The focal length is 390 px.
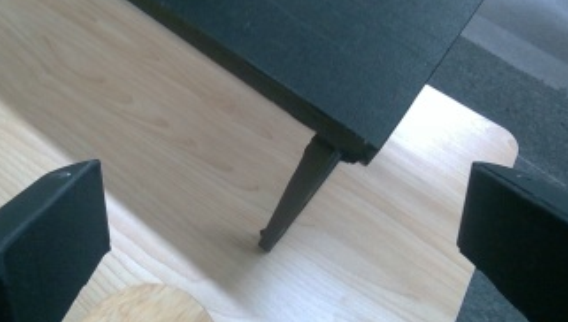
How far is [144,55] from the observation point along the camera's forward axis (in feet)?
1.45

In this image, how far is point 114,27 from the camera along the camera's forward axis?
17.80 inches

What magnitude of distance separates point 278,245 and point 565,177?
4.378 feet

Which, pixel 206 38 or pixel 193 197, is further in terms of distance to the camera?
pixel 193 197

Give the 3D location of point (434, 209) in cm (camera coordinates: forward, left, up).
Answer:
(42.2, -15.8, -5.1)

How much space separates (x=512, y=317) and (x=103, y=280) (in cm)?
113.6

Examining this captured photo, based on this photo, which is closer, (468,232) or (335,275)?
(468,232)

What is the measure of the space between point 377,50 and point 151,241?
0.26m

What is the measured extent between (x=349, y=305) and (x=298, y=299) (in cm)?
4.8

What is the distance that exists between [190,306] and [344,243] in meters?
0.23

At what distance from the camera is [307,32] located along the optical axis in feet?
0.63

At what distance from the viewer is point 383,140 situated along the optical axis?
170 mm

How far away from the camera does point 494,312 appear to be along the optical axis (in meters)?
1.10

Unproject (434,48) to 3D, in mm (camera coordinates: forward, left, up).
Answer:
(202, -76, 58)

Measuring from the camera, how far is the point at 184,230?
359mm

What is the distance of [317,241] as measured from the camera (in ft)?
1.25

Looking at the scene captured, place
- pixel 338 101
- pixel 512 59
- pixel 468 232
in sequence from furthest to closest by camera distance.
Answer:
1. pixel 512 59
2. pixel 338 101
3. pixel 468 232

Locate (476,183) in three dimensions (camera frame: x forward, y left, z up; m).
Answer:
(0.090, -0.043, -0.005)

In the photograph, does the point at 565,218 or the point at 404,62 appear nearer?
the point at 565,218

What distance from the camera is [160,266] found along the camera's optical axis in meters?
0.34

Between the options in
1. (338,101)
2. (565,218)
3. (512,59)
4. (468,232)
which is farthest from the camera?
(512,59)

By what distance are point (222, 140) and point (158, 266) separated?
144 millimetres

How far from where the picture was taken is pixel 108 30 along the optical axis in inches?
17.63
